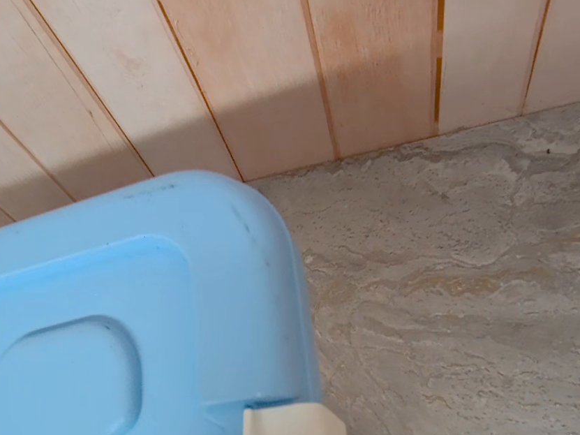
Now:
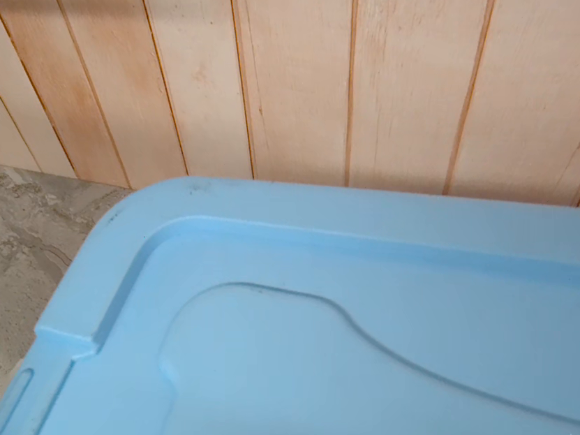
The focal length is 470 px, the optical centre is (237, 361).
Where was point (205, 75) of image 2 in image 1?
out of view
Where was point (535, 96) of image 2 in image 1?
[29, 95]
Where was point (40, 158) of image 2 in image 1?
out of view
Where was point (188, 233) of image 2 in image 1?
out of view
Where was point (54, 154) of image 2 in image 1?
out of view
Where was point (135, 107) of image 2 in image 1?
out of view
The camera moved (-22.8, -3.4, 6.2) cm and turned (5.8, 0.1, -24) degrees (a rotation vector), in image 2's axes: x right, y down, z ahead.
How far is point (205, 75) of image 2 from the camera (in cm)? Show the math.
Same point in image 1: out of view, so can't triangulate
Depth by eye ~ 33.1 cm
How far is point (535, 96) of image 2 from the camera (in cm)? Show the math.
Same point in image 1: (29, 95)
Lens distortion: small, but non-square pixels can throw off triangulation
Depth by eye ~ 25.6 cm
